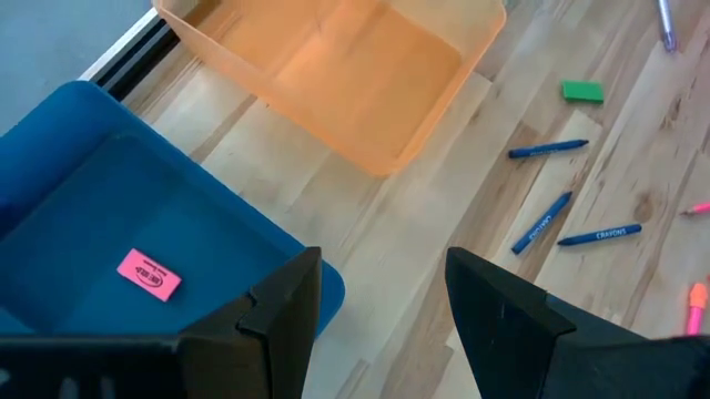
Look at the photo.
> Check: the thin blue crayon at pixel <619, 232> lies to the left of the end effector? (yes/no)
no
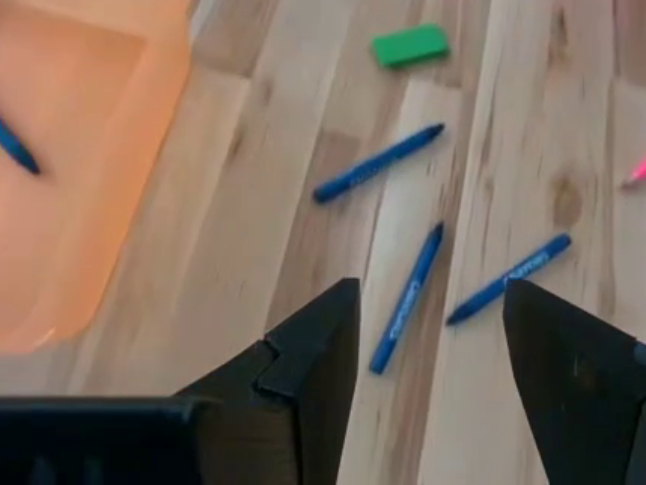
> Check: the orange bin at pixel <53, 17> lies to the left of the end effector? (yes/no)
yes
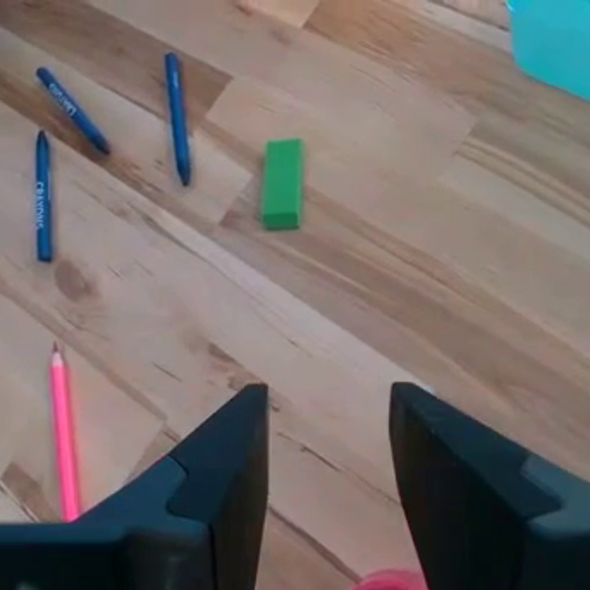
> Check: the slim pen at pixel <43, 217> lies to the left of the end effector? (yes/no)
yes
